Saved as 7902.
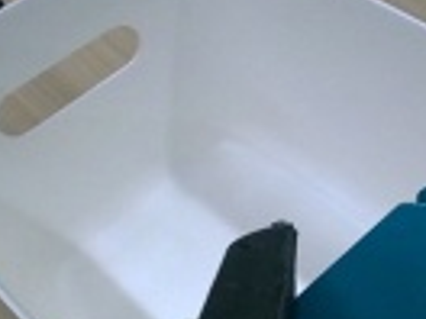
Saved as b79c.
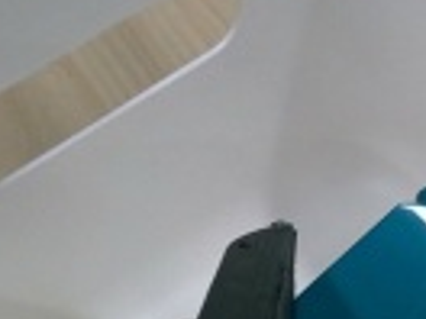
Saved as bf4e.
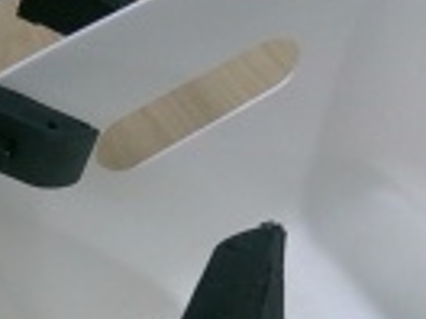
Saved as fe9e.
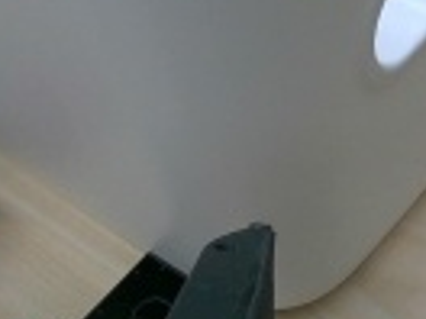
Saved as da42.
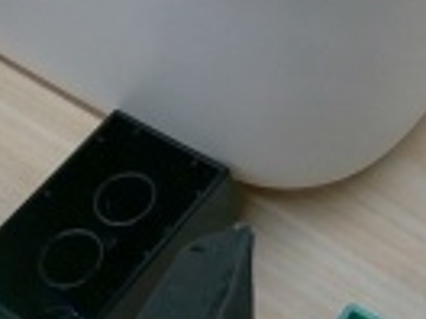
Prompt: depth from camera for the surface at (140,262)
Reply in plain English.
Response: 5.5 inches.

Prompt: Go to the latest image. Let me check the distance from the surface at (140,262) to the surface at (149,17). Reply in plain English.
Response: Close to 1.9 inches.

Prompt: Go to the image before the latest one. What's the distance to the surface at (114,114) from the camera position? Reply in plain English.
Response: It's roughly 6.4 inches from the lens.

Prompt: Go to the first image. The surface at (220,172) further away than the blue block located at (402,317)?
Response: yes

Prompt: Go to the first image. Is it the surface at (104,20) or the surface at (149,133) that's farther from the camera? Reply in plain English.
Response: I think the surface at (149,133).

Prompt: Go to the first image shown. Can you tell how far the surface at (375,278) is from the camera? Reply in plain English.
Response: The depth is 3.9 inches.

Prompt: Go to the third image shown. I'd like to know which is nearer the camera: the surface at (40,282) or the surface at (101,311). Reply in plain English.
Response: The nearer one is the surface at (40,282).

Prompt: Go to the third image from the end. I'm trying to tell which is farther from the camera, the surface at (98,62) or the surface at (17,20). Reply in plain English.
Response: The more distant is the surface at (17,20).

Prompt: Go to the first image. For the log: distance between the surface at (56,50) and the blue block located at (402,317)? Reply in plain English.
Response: About 11.3 inches apart.

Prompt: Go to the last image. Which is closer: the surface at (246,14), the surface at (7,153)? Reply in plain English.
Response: The surface at (246,14) is the nearer one.

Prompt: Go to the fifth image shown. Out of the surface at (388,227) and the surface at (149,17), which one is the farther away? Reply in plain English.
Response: I'd go with the surface at (388,227).

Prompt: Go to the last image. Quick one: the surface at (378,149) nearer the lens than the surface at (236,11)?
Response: no

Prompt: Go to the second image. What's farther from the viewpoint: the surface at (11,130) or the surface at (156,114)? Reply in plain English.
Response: The surface at (11,130) lies farther out.

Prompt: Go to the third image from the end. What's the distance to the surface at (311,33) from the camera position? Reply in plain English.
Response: I'd estimate 10.4 inches.

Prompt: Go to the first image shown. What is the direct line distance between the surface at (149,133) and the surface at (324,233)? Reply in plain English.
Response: Close to 4.5 inches.

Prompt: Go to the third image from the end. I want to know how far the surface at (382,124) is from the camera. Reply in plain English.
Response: 11.9 inches.

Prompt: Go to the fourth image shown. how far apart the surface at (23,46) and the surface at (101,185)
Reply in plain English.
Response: Close to 2.1 inches.

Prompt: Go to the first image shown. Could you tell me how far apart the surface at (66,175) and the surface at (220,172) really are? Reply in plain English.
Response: Approximately 3.6 inches.

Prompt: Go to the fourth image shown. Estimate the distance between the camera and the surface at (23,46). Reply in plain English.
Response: Depth: 6.8 inches.

